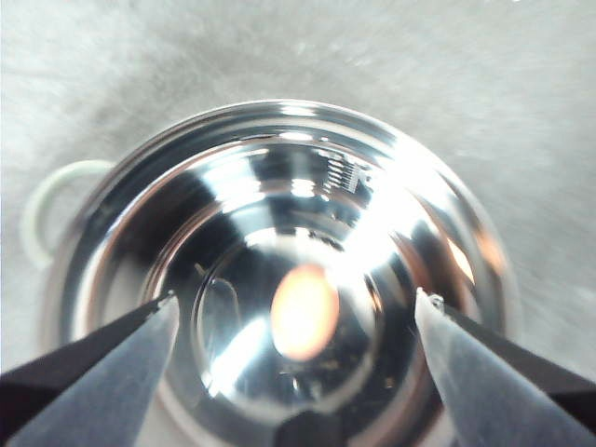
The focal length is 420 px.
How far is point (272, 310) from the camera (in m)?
0.291
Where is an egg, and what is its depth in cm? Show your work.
Pixel: (304, 312)
Edges: (304, 264), (304, 360)
Size in the image = 360 - 264 = 96 px
Actual size ~ 6.6 cm
Depth = focal length * actual size / size in the image = 420 * 6.6 / 96 = 28.9 cm
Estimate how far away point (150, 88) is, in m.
0.388
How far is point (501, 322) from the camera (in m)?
0.207
